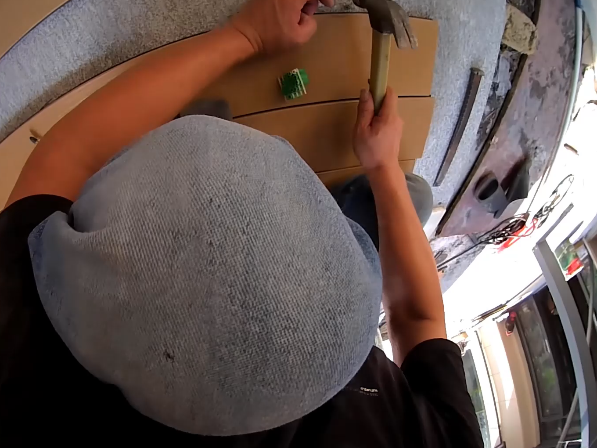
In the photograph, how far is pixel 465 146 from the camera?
56.7 centimetres

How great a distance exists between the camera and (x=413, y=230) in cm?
37.7

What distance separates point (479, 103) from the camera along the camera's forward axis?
46.8 centimetres

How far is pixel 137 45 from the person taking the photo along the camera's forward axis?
0.28 metres

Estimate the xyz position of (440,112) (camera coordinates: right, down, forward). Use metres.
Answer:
(0.302, -0.237, 0.484)

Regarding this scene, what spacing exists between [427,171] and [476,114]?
0.20 metres

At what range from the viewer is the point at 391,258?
386mm

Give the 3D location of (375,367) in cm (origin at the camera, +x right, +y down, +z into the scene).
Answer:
(7.8, 13.8, 23.3)

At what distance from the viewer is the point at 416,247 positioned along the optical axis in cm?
36.7

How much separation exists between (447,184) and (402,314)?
46.9 centimetres

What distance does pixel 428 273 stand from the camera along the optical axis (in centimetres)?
35.5

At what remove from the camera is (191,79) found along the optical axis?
0.22 metres

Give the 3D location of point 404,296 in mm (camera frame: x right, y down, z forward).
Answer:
(157, 104, 368)

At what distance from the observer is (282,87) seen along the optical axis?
36.7 cm
